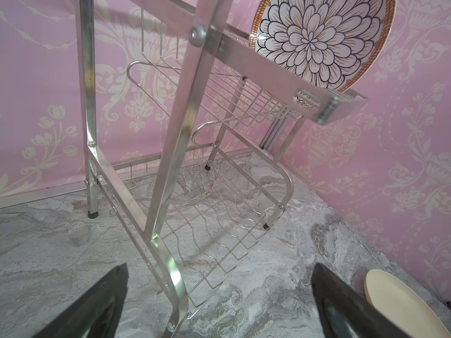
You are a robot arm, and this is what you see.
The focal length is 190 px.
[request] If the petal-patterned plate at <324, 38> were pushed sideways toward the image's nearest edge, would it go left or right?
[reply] Right.
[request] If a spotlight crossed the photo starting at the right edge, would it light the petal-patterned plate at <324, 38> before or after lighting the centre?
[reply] Before.
